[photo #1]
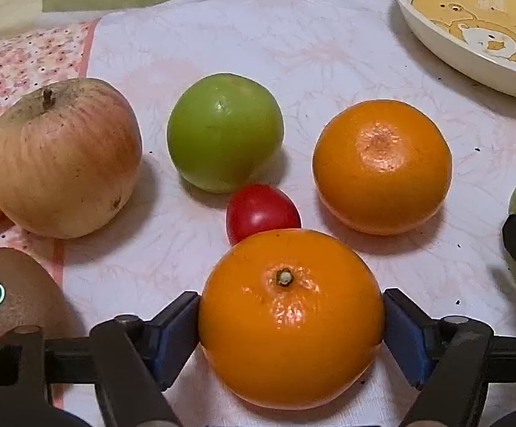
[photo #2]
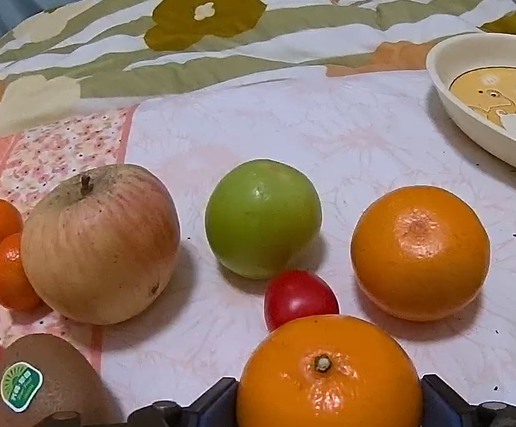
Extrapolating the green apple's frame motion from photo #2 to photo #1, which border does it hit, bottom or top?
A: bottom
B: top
B
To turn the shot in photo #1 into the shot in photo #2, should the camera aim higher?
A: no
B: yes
B
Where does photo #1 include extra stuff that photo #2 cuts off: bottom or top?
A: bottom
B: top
A
